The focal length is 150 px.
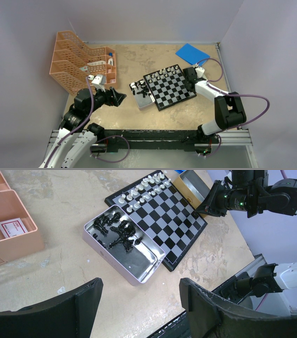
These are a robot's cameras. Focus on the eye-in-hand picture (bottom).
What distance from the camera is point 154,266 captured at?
0.404 metres

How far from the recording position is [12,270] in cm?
28.8

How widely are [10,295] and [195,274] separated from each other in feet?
1.539

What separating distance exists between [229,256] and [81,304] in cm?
64.1

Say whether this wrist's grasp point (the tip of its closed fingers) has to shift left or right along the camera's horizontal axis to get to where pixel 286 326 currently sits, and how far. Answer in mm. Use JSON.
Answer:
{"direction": "right", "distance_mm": 45}

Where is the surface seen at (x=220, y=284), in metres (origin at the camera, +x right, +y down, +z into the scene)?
(0.253, 0.104, 0.542)

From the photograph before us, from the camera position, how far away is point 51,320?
2.76 inches

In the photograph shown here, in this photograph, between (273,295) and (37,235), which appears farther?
(273,295)

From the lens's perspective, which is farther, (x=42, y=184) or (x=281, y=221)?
(x=281, y=221)

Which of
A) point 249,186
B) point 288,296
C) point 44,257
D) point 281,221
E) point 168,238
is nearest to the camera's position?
point 44,257

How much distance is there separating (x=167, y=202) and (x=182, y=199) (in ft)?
0.269

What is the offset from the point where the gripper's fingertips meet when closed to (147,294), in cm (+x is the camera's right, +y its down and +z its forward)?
(0.0, 7.9, 25.2)

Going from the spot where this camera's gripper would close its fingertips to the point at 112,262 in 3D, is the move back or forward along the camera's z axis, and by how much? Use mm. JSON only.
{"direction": "forward", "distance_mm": 210}

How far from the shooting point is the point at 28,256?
12.04 inches

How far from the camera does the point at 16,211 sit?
0.293m

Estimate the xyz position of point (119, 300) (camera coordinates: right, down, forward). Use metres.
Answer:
(-0.075, 0.108, 0.362)

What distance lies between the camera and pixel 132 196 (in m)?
0.449

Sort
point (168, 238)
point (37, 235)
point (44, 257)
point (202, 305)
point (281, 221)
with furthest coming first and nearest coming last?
point (281, 221), point (168, 238), point (44, 257), point (37, 235), point (202, 305)

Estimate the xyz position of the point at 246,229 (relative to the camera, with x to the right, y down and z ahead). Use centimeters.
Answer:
(47.9, -12.9, 74.7)

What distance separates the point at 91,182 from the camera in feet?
1.414

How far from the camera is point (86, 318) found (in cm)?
10.9

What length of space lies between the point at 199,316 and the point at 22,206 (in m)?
0.326

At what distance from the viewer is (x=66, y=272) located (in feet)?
1.078

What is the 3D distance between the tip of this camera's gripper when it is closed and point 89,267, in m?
0.248

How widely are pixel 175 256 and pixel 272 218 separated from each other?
518mm

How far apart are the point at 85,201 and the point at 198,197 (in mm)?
454
